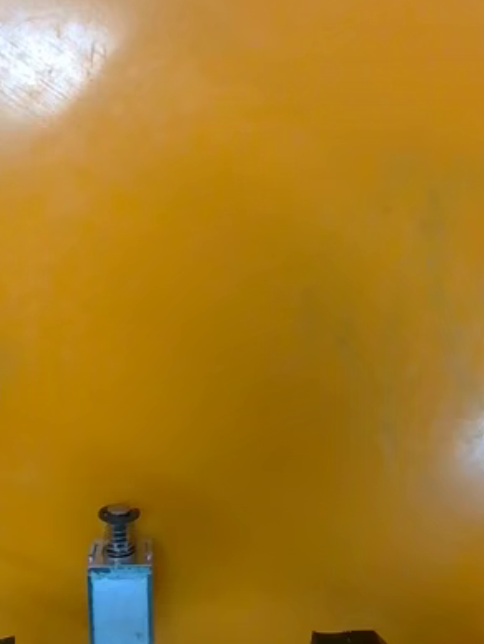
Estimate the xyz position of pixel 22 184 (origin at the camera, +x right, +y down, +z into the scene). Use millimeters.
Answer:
(-34, -21, 99)

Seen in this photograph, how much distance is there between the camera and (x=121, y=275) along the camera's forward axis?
4.14 inches

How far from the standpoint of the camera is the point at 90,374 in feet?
0.35

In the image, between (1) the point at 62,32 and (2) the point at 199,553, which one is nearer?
(1) the point at 62,32

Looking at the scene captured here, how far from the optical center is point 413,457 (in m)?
0.12

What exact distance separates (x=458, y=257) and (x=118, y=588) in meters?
0.08

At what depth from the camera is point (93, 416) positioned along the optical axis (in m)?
0.11

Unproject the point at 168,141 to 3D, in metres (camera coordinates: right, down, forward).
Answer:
(-0.012, -0.028, 0.102)

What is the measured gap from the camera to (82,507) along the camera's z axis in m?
0.11

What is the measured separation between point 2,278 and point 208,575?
0.217 feet

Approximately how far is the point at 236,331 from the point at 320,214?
0.02 m

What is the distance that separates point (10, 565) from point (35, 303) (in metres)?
0.05

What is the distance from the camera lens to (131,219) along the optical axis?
0.339 ft

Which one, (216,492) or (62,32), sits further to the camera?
(216,492)

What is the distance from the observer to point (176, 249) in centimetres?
10.6

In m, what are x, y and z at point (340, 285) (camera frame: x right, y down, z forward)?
(0.016, -0.006, 0.112)

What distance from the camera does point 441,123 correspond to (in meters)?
0.11

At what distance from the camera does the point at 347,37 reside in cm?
10.3

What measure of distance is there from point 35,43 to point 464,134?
0.226 feet

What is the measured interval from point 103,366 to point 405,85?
0.07 m
